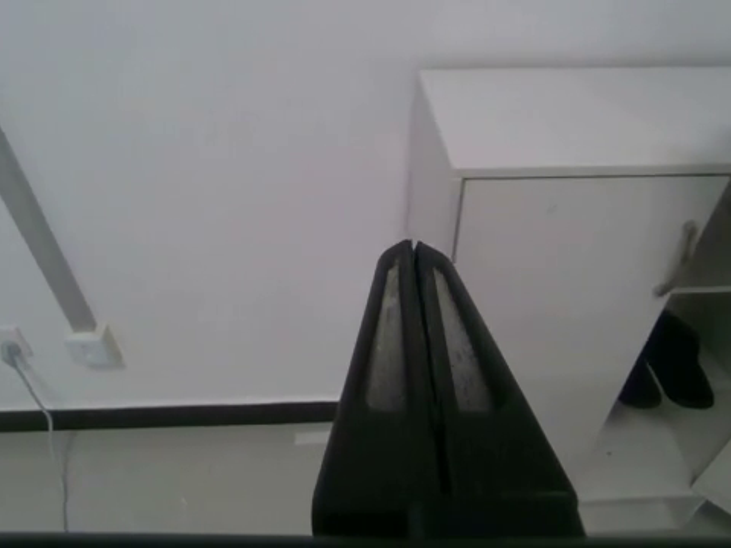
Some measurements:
What's the distance from my viewpoint to the spot at pixel (63, 61)? A rough figure will do.
Answer: Somewhere near 0.54 meters.
Please give distance of the spot at pixel (442, 169) from the spot at pixel (530, 294). A rough figure will do.
Answer: 0.14 meters
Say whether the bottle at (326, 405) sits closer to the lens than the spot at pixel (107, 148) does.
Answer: This photo doesn't show any bottle.
Compared with the spot at pixel (247, 63), is the handle at (676, 259) farther from the camera?
Answer: Nope.
